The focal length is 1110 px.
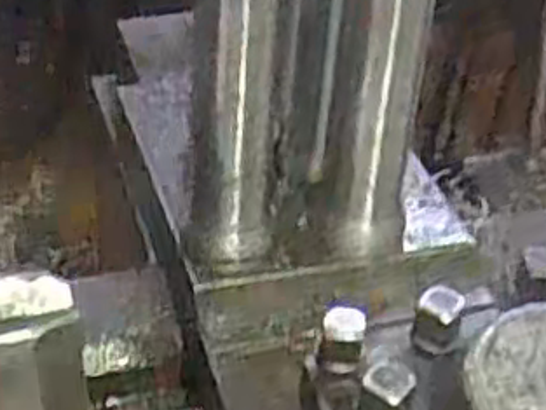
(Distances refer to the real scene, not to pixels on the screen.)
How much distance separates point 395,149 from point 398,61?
0.060 metres

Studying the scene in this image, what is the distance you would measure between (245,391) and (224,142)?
0.141m

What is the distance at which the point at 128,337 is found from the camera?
0.691 meters

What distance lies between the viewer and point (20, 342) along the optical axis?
0.456 m

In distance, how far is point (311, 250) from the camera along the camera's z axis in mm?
678

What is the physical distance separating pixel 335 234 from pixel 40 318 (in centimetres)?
24.7

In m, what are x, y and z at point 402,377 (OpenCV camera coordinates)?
(0.046, 0.062, 0.400)

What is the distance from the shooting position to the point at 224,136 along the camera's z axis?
0.623 m

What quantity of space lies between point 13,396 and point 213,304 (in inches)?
7.73

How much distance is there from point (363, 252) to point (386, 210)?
0.029 metres

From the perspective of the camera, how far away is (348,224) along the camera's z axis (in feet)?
2.212

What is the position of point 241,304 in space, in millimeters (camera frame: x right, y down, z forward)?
(-18, 58, 649)

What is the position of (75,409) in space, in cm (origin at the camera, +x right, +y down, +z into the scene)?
(-8.5, 8.8, 47.5)

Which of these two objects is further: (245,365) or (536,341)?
(245,365)

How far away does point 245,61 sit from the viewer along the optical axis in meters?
0.593

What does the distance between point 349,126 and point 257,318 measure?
12.5cm

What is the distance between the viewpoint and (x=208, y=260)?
25.73 inches

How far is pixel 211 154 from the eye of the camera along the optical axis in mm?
630

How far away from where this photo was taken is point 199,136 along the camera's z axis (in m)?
0.628

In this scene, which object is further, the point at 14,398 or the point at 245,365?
the point at 245,365

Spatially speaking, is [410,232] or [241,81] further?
[410,232]

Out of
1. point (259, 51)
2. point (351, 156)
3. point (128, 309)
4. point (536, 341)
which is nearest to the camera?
point (536, 341)

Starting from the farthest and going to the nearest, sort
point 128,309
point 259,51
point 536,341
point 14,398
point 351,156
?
point 128,309 → point 351,156 → point 259,51 → point 14,398 → point 536,341
